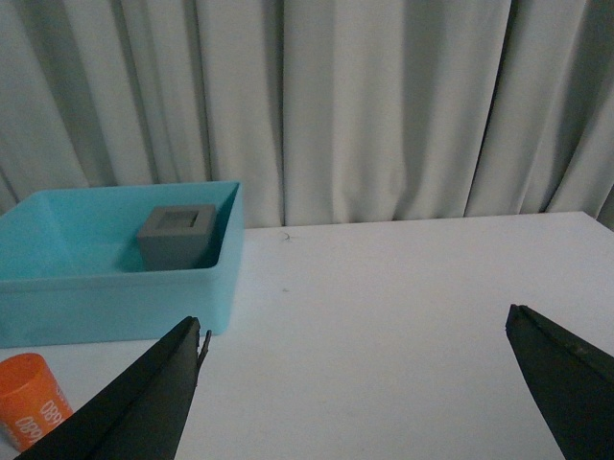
From the look of it, the cylinder near (34, 403) is 31.4 cm from the camera.
To aim the arm at the cylinder near (34, 403), jog it 23.5 cm left and 20.9 cm down.
